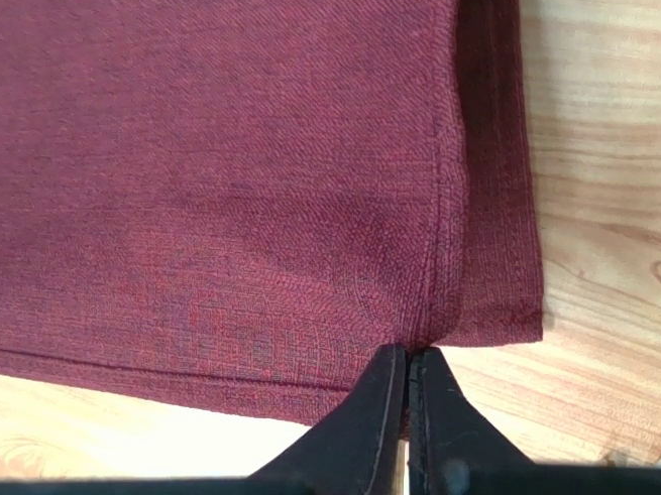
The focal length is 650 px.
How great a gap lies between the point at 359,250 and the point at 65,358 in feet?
0.463

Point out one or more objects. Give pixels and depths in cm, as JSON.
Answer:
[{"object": "napkin", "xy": [117, 149], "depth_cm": 23.3}, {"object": "cloth", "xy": [394, 285], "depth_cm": 19.7}]

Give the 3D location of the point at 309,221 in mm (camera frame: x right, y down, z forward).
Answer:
(-6, -8, 207)

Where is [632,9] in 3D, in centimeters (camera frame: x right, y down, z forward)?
(7.2, -5.7, 15.0)

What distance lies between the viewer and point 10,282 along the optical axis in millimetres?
269

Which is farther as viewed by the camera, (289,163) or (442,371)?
(289,163)

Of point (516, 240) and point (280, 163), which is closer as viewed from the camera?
point (516, 240)

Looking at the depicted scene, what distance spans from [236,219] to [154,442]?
0.120 meters

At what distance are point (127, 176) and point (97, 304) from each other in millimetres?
53

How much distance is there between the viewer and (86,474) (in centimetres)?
31.4

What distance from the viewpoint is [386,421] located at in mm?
95

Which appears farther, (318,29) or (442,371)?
(318,29)

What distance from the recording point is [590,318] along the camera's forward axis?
179mm

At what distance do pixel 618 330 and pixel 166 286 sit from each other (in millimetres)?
153

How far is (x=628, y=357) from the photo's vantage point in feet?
0.583

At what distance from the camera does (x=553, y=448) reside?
7.81 inches

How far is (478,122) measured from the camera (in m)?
0.175

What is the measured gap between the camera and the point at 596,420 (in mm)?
188
